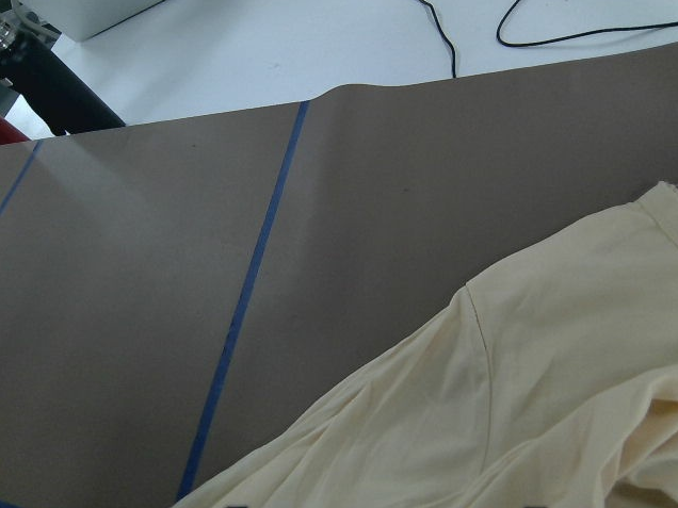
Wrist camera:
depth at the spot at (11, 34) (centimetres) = 64
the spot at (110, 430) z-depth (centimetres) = 38
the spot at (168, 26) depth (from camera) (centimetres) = 91
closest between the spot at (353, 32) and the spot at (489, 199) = spot at (489, 199)
